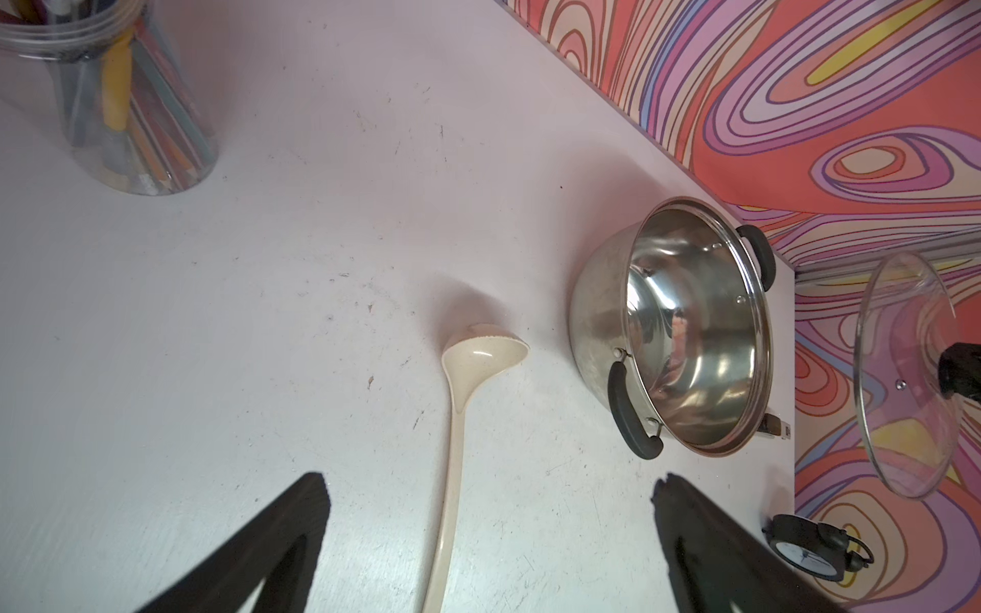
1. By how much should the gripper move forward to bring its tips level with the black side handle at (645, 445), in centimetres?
To be level with the black side handle at (645, 445), the gripper must still advance 14.3 cm.
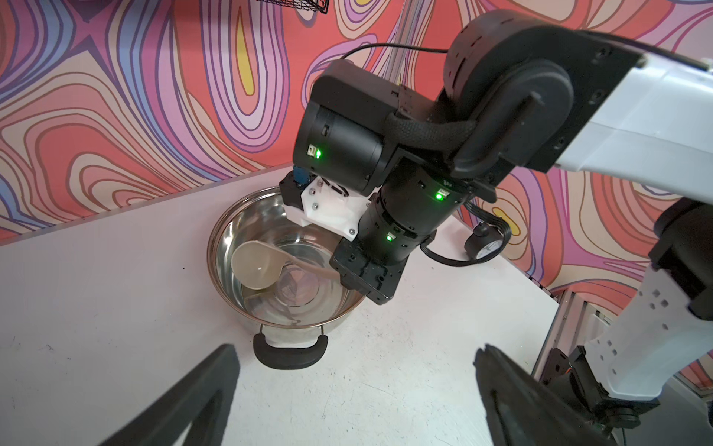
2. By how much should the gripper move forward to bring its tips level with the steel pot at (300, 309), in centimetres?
To be level with the steel pot at (300, 309), the gripper must still advance 26.5 cm.
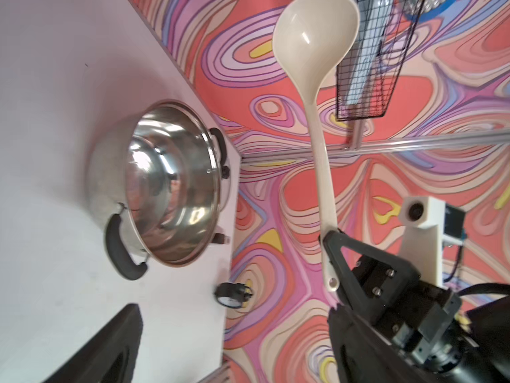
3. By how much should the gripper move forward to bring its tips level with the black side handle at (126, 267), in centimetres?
To be level with the black side handle at (126, 267), the gripper must still advance 13.7 cm.
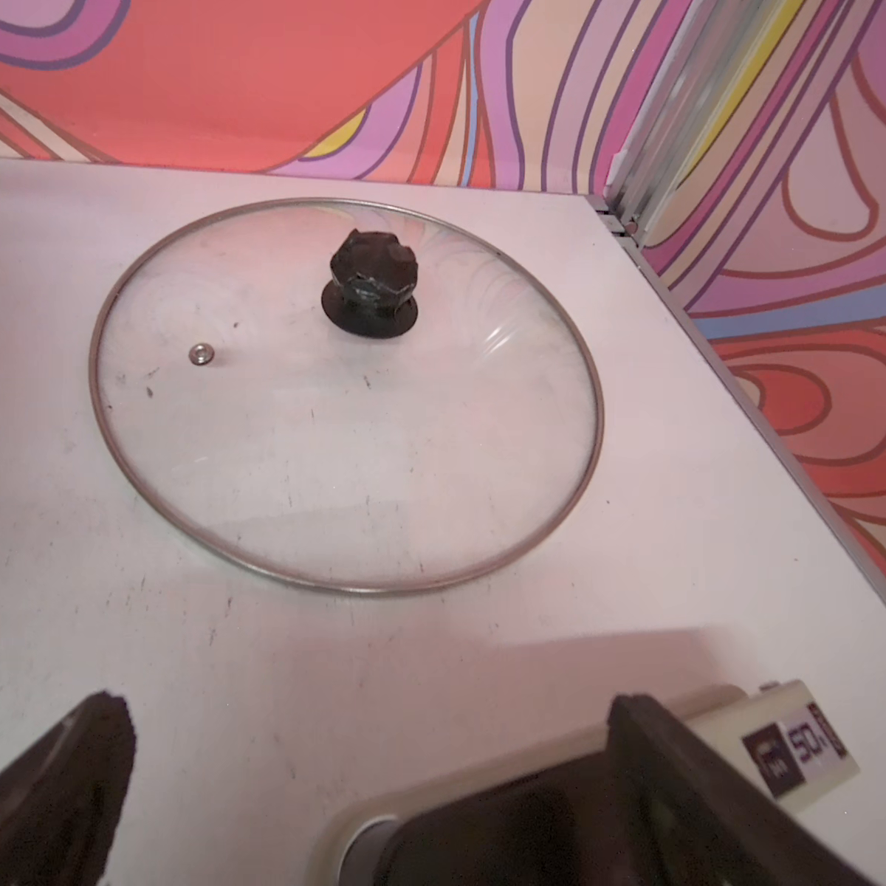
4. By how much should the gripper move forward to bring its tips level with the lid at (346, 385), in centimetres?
To be level with the lid at (346, 385), the gripper must still advance 16.0 cm.
